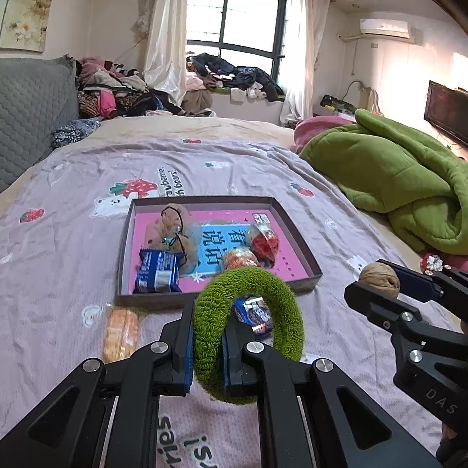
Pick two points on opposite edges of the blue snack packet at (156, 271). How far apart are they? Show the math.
Actual size ≈ 5.5 cm
Opposite edges: (138, 270), (178, 273)
Size in pixels = √((178 − 138)² + (273 − 270)²) = 40 px
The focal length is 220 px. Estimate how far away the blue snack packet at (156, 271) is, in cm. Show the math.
Distance = focal length × actual size / size in pixels = 220 × 5.5 / 40 = 30.2 cm
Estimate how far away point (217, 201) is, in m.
0.45
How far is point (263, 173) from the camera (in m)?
0.62
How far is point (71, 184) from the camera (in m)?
0.50
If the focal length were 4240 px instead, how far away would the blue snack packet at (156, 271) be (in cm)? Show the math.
Distance = focal length × actual size / size in pixels = 4240 × 5.5 / 40 = 583.0 cm
